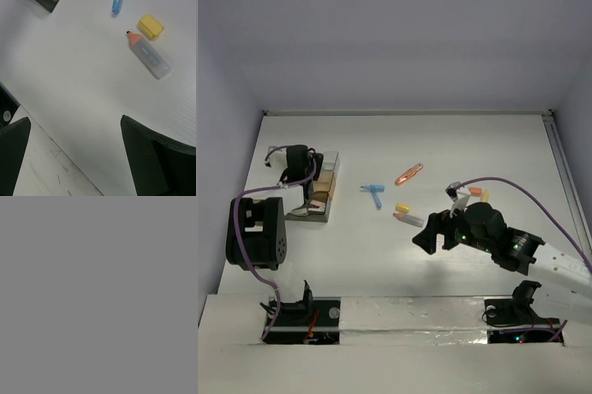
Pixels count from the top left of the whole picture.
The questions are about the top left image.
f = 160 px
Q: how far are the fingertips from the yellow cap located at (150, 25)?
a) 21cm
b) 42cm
a
